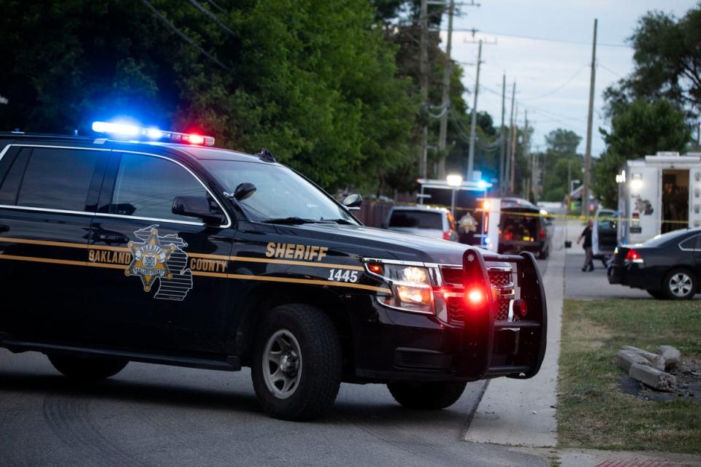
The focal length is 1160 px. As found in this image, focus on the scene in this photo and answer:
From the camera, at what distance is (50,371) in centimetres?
1089

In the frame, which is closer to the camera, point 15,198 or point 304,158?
point 15,198

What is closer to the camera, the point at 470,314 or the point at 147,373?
the point at 470,314

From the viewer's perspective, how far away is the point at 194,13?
26.1 m

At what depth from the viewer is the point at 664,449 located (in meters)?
7.64

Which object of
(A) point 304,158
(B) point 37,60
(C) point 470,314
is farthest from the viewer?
(A) point 304,158

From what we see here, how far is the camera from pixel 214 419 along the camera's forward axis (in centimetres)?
827

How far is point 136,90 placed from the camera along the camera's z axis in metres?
24.2

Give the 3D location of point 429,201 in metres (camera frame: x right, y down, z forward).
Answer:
(2.68, -1.10, 39.25)

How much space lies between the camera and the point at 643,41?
64125 mm

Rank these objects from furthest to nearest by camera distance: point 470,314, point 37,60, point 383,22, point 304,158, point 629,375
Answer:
point 383,22 → point 304,158 → point 37,60 → point 629,375 → point 470,314

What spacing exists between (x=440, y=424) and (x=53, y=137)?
12.7ft

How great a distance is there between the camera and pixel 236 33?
90.7 feet

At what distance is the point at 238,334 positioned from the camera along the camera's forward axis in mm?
8359

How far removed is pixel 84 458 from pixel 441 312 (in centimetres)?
255

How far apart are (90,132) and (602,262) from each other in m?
30.4

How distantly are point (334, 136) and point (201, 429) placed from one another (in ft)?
82.3

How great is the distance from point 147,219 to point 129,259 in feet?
1.09

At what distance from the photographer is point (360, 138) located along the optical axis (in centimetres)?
3844

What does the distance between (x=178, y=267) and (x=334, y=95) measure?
25473 mm

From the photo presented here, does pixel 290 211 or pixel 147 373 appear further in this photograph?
pixel 147 373

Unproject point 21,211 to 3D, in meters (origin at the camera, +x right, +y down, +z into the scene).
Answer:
(-2.60, -0.17, 9.16)

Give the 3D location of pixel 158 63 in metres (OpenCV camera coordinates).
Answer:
(-4.30, -3.79, 25.86)
